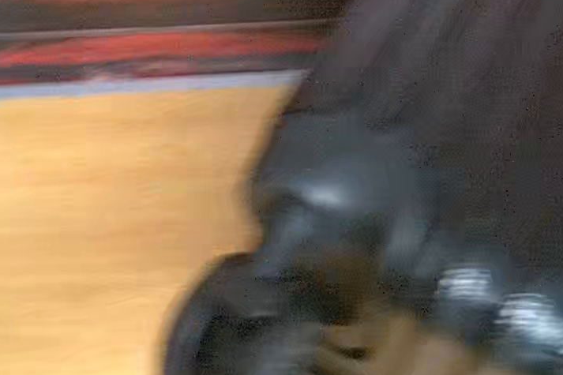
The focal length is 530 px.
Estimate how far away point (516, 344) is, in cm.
16.5
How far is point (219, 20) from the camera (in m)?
0.484
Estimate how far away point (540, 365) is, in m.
0.164
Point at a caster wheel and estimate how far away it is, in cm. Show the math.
Pixel: (197, 333)
Edge pixels: (172, 324), (229, 333)
Size in the image = √((229 - 172)² + (333 - 324)²) = 58 px
True size ≈ 2.2 cm
Distance = focal length · true size / size in the image = 530 · 2.2 / 58 = 20.1 cm
